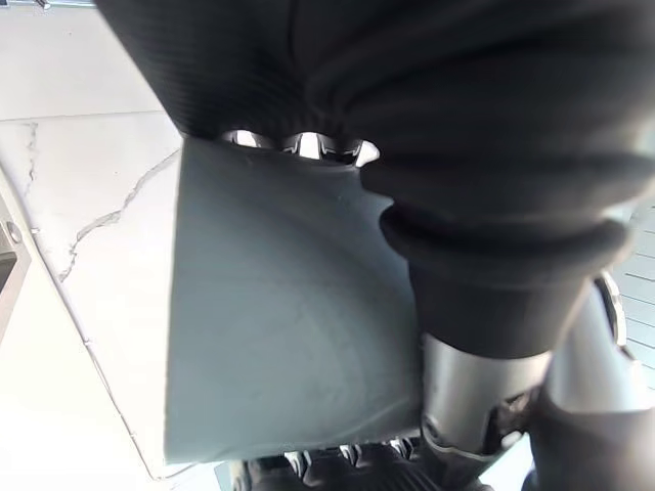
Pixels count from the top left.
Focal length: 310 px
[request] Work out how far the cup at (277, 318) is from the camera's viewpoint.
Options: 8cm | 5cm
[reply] 8cm
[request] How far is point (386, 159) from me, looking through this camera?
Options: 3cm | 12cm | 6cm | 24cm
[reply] 6cm
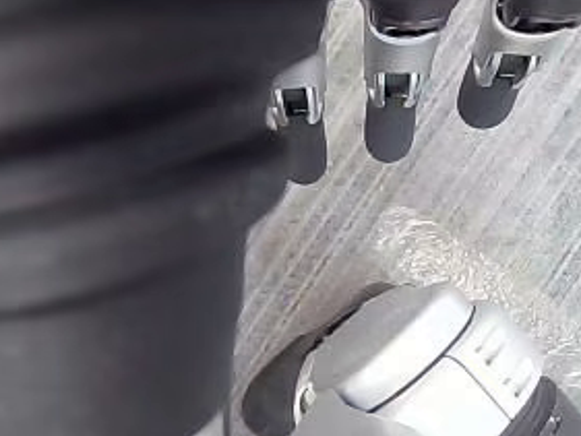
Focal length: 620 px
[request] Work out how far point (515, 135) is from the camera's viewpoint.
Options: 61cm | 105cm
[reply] 61cm
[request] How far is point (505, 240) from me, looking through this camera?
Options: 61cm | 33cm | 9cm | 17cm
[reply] 61cm
